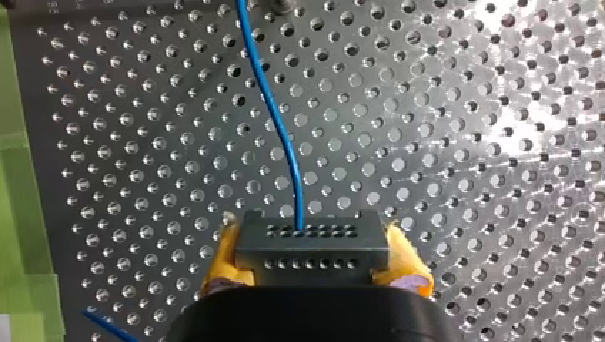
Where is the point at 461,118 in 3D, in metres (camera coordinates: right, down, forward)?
(0.103, -0.042, 0.282)

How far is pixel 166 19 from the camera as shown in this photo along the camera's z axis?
0.965 feet

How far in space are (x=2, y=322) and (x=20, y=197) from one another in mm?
95

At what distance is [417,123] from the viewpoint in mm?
284

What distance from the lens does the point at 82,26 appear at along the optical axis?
0.30 metres

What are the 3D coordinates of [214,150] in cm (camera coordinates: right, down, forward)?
(-6.2, -2.3, 29.6)

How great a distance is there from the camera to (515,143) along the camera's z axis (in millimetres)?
280

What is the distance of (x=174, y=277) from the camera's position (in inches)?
11.93

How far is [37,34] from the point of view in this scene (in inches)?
11.90

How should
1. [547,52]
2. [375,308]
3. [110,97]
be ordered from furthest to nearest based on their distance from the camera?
[110,97], [547,52], [375,308]

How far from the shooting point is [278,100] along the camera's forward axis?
291 mm

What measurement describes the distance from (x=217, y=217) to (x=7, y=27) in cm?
20.1

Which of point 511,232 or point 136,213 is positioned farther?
point 136,213

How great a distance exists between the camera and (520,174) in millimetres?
281

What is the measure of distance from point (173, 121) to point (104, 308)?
14.2cm

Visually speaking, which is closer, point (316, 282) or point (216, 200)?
point (316, 282)

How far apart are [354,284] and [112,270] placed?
0.24 meters
